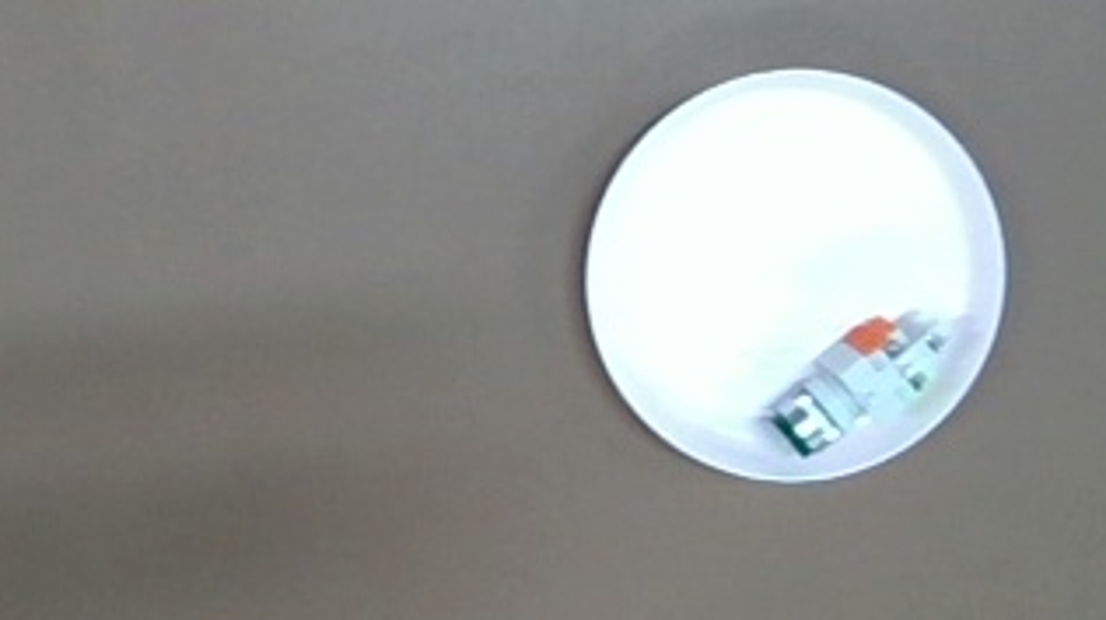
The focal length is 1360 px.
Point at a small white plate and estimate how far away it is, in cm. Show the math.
Location: (799, 201)
Opposite edges: (586, 276), (1002, 276)
Apparent span = 1002 - 586 = 416 px
True span ≈ 18.7 cm
Distance = focal length × true span / apparent span = 1360 × 18.7 / 416 = 61.1 cm
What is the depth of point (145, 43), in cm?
62.1
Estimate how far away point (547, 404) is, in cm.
62.8
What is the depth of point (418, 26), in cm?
61.8
